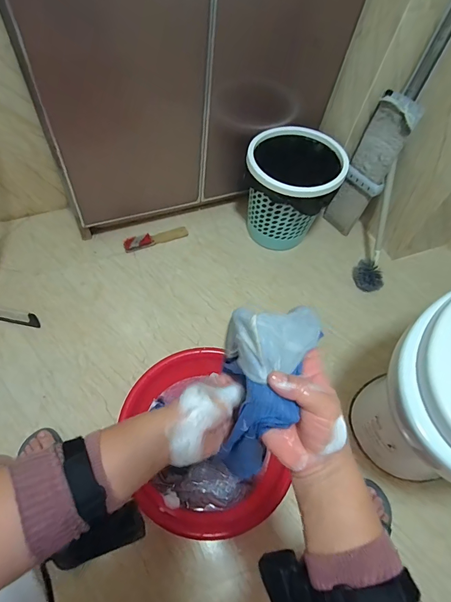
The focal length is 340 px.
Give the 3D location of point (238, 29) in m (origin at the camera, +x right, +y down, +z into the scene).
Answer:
(0.047, -1.077, 1.400)

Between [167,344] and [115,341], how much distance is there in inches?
5.59

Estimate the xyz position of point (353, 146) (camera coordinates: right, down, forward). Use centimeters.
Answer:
(35.7, -43.4, 100.7)

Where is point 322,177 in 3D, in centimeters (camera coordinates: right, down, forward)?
(25.9, -33.1, 95.2)

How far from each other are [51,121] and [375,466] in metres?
1.073

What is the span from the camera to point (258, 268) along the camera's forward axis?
1.063m

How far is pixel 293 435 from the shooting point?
31.9cm

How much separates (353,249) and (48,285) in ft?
3.200

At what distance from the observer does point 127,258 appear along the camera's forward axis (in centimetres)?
104.8

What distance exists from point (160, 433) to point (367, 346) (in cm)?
75.0

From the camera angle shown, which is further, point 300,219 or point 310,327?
point 300,219

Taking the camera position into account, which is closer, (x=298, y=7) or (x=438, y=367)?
(x=438, y=367)

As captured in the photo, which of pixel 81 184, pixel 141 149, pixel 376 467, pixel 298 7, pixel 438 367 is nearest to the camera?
pixel 438 367

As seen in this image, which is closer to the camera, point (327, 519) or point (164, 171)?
point (327, 519)

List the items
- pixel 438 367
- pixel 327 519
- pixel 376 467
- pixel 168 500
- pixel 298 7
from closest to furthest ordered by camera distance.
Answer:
1. pixel 327 519
2. pixel 438 367
3. pixel 168 500
4. pixel 376 467
5. pixel 298 7

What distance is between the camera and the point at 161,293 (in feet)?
3.263

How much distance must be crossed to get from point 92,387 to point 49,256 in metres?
0.462

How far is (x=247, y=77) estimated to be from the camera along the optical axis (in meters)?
1.508

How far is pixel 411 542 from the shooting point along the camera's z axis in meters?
0.734

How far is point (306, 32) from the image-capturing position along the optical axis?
1.382 metres

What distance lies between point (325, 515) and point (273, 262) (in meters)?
0.836

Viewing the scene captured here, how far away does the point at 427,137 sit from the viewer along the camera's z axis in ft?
2.967

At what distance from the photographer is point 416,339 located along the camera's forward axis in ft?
1.790
